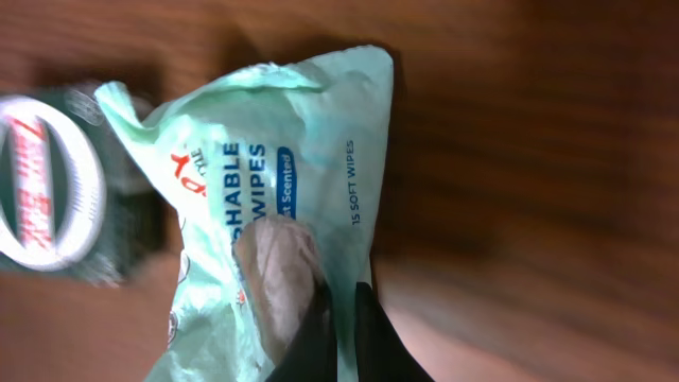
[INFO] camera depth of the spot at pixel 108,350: 6 in
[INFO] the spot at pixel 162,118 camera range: 4 in
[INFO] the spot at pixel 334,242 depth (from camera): 4 in
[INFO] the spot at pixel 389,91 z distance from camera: 4 in
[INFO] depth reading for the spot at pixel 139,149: 4 in
